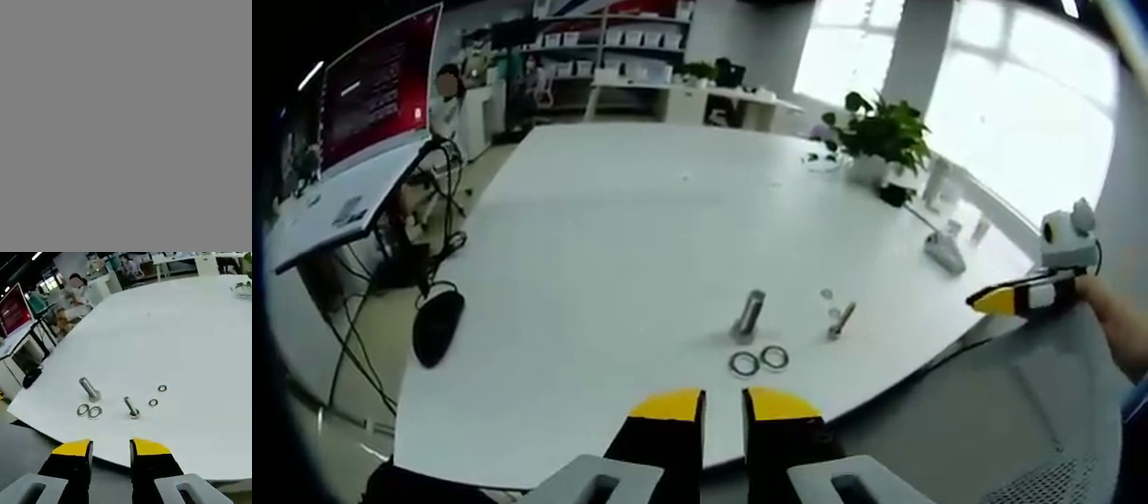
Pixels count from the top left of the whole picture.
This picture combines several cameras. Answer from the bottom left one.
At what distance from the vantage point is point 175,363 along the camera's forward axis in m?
0.378

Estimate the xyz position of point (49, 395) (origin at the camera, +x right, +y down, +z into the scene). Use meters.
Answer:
(-0.252, 0.059, 0.471)

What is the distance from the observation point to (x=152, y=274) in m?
4.221

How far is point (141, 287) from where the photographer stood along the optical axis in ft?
3.391

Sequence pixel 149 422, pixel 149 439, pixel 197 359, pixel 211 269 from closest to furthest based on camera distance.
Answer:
pixel 149 439 < pixel 149 422 < pixel 197 359 < pixel 211 269

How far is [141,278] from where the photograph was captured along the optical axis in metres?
3.877

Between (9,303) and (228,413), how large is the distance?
1082 mm

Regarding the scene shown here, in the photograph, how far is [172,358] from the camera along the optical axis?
39.3cm

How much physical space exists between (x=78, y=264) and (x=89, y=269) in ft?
2.284

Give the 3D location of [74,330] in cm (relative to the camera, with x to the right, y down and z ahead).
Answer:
(-30.0, -28.5, 85.1)

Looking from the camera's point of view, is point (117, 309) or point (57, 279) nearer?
point (117, 309)

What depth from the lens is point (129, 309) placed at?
0.768 m

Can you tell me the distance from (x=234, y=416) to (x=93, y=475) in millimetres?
280

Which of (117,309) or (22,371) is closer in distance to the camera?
(117,309)

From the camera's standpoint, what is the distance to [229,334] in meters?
0.372

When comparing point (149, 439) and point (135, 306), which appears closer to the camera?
point (149, 439)

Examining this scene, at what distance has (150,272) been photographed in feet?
13.861

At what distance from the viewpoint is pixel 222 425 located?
227 millimetres

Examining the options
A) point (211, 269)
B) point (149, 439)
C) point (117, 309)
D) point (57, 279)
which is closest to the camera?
point (149, 439)

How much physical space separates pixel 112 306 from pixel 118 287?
11.609 ft

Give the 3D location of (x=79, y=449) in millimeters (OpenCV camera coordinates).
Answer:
(-28, 46, 88)

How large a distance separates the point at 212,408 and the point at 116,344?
1.292 feet

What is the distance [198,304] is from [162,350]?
1.111ft
